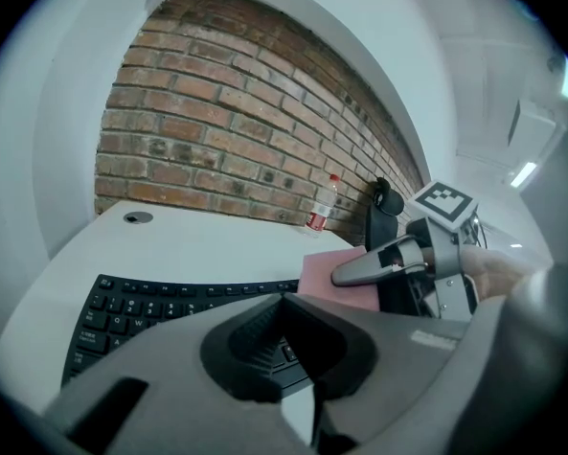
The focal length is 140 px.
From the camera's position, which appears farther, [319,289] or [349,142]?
[349,142]

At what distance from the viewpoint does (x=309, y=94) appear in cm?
37.3

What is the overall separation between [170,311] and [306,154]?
1.726 ft

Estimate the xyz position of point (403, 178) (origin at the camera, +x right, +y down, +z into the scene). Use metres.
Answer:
(0.915, -0.370, 0.898)

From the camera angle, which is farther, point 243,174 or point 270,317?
point 243,174

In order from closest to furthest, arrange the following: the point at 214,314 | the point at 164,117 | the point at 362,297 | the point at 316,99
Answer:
the point at 214,314 < the point at 362,297 < the point at 164,117 < the point at 316,99

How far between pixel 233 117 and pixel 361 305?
477mm

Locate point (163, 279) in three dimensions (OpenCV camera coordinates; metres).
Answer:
(-0.160, 0.070, 0.153)

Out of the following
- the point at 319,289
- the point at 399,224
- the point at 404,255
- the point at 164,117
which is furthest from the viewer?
the point at 399,224

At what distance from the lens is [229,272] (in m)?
0.217

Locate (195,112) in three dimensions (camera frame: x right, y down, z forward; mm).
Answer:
(-219, -289, 270)

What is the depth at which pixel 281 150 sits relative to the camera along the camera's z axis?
1.384ft

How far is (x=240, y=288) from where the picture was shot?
0.159m

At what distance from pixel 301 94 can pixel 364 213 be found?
2.233ft

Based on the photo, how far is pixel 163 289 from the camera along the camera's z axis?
112 mm

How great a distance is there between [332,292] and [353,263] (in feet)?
0.144

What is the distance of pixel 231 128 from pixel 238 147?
0.174ft

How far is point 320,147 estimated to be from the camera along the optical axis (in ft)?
1.571

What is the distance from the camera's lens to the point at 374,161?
64.9cm

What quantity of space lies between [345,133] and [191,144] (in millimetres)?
550

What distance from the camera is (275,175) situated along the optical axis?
17.67 inches

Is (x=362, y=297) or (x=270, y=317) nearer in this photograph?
(x=270, y=317)

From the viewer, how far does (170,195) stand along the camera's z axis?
32.6 cm
